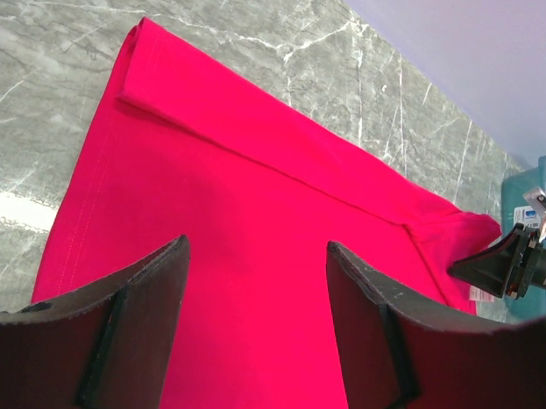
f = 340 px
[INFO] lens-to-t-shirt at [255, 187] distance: 36 cm
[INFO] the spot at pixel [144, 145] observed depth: 30 cm
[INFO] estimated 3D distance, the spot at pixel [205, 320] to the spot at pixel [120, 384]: 24 cm
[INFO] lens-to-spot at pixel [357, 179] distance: 45 cm
